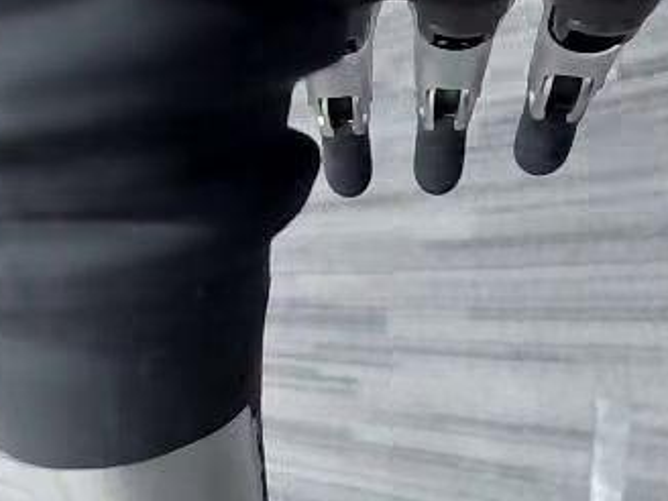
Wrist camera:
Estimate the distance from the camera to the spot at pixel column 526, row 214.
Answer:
About 26 inches.
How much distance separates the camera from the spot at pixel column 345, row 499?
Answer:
About 28 inches.
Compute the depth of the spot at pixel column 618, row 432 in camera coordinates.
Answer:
About 22 inches.
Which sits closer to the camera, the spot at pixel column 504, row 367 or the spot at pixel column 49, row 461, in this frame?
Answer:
The spot at pixel column 49, row 461.
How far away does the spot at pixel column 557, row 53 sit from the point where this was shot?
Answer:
About 5 inches.
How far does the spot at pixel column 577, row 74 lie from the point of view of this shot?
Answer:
About 6 inches.
